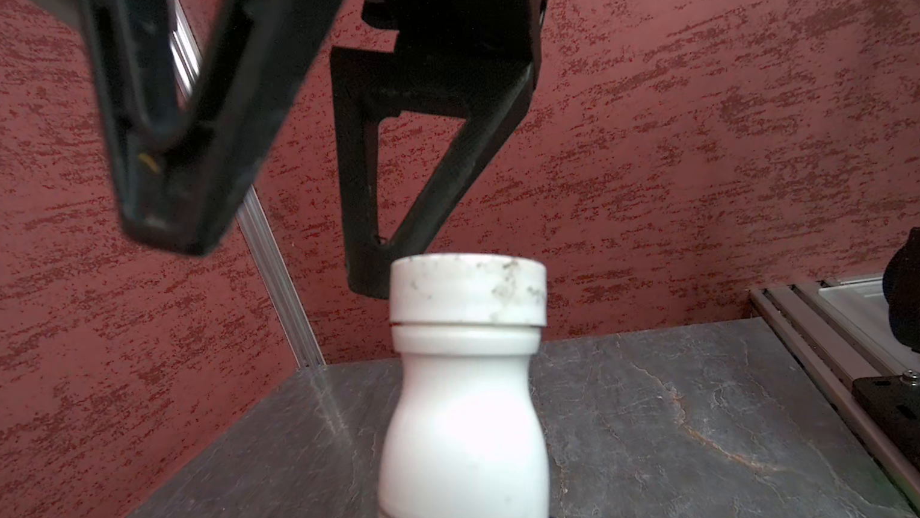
**Please estimate the real-world length of the white cap, taking its longest visible dimension. [centimetres] No need to be exact. Just the number.**
3

**Camera distance of the white bottle (centimetres)? No need to be exact. Just the number.**
7

**camera to the white cap distance pls
[centimetres] No need to be exact. Just the number.**
7

